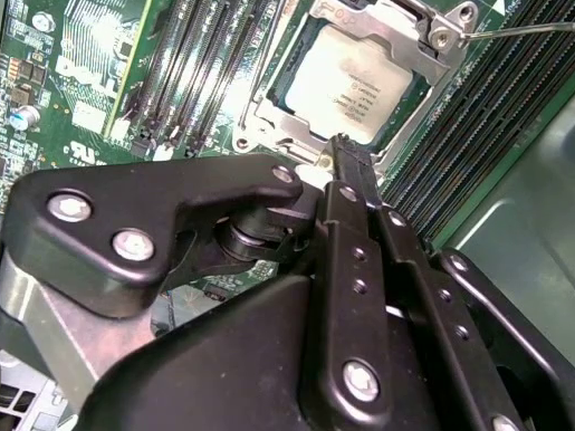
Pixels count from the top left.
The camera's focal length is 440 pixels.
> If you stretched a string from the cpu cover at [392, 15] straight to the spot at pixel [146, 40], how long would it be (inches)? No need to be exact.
4
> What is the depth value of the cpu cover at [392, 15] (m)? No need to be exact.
0.16
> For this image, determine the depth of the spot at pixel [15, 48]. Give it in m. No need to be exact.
0.19
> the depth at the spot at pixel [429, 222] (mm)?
222
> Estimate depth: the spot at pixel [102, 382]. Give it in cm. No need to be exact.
6
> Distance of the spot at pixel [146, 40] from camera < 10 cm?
no
